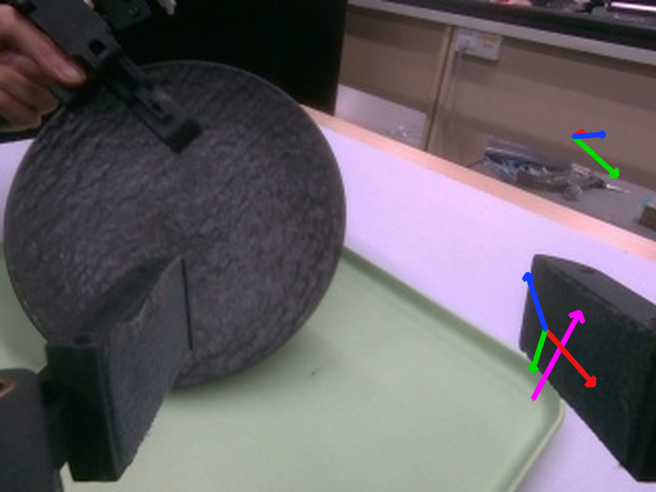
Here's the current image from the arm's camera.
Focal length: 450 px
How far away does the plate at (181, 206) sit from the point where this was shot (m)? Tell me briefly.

The plate at (181, 206) lies at roughly 0.305 m from the camera.

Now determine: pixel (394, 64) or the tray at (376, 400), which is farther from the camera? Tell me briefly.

Measured from the camera, the farther of pixel (394, 64) and the tray at (376, 400) is pixel (394, 64).

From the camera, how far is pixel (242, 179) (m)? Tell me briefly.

The z-distance from the camera to pixel (242, 179) is 0.307 m.

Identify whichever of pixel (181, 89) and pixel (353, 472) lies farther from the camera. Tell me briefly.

Measured from the camera, the farther of pixel (181, 89) and pixel (353, 472) is pixel (181, 89).

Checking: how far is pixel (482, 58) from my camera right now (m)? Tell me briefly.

In camera coordinates, pixel (482, 58) has a depth of 0.956 m.

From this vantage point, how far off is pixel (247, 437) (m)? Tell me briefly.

Seen from the camera, pixel (247, 437) lies at a depth of 0.241 m.

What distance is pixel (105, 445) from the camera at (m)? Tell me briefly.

The distance from the camera to pixel (105, 445) is 0.064 m.

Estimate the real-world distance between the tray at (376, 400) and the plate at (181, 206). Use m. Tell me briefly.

From the tray at (376, 400) to the plate at (181, 206) it is 0.181 m.

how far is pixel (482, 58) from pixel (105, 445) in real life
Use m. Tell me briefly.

The Euclidean distance from pixel (105, 445) to pixel (482, 58) measures 1.055 m.

